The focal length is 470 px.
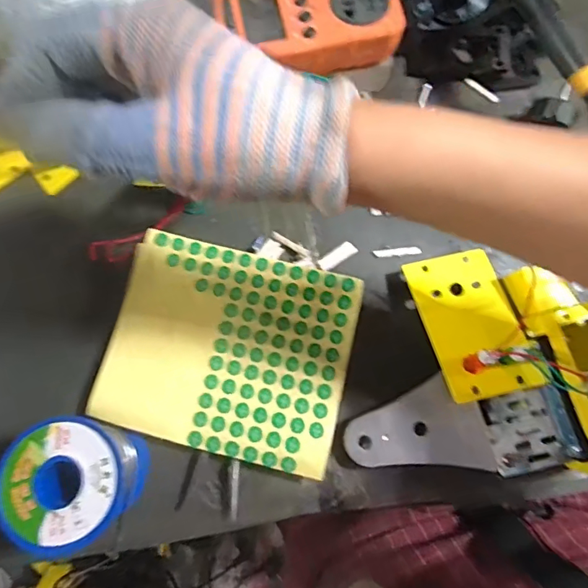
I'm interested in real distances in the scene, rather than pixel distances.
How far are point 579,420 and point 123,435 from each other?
11.02 inches

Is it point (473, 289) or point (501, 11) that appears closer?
point (473, 289)

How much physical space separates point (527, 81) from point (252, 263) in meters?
0.275

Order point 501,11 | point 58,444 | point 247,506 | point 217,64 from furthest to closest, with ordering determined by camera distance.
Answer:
point 501,11, point 247,506, point 58,444, point 217,64

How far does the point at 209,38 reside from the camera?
0.147 meters

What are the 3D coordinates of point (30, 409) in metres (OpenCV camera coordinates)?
(-0.181, 0.079, 0.317)

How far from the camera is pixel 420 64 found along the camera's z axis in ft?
1.291

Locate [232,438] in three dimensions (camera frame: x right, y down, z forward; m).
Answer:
(-0.040, 0.090, 0.304)

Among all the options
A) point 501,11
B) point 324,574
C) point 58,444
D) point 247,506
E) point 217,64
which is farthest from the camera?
point 324,574

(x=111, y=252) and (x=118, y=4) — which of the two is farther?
(x=111, y=252)

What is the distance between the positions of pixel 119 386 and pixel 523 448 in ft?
0.844

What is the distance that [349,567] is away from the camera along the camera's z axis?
469 mm

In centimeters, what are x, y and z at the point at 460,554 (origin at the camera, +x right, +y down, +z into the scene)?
(13.6, 21.4, 42.5)

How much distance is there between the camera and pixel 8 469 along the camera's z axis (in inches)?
9.70

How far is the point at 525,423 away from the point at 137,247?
0.909ft

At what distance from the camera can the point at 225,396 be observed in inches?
12.20

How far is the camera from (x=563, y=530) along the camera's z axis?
1.398 feet

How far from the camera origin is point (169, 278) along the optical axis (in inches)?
12.51

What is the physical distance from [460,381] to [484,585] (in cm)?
18.0

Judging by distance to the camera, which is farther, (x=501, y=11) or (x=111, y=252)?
(x=501, y=11)

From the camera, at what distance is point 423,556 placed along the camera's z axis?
1.455ft

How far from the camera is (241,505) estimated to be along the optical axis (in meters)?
0.310

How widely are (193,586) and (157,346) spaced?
2.865 feet
